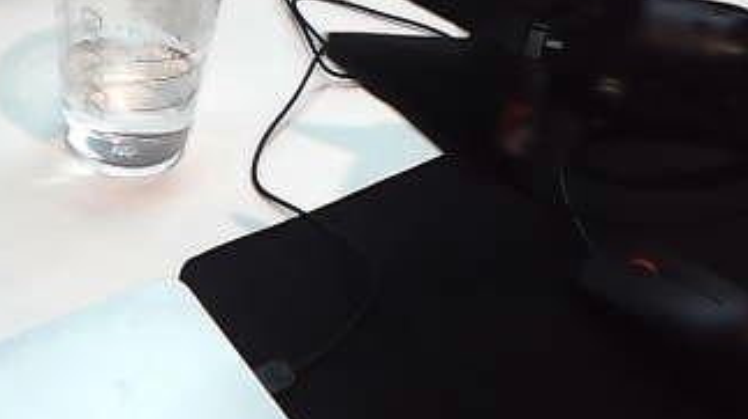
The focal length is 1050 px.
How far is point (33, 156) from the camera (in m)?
0.542
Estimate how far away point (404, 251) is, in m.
0.537
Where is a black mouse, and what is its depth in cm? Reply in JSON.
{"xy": [707, 334], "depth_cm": 49.7}
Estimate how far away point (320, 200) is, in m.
0.558
